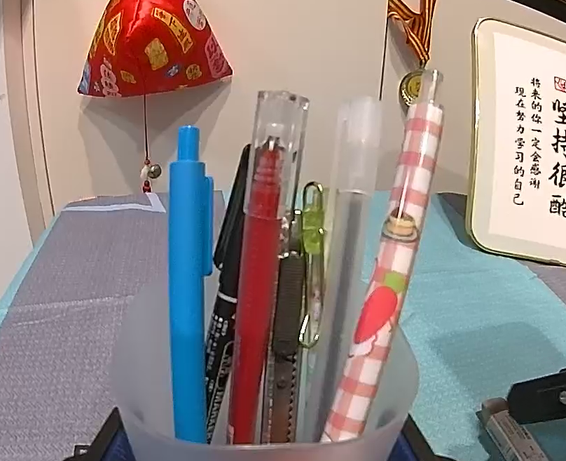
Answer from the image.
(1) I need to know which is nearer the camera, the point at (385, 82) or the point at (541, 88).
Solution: the point at (541, 88)
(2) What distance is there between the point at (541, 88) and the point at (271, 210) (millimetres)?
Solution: 394 mm
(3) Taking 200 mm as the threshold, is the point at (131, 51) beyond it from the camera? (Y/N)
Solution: Y
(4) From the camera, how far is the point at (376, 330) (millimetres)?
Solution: 98 mm
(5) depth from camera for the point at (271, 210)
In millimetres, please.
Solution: 105 mm
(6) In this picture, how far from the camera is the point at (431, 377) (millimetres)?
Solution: 217 mm
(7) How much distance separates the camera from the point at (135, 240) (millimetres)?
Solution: 341 mm
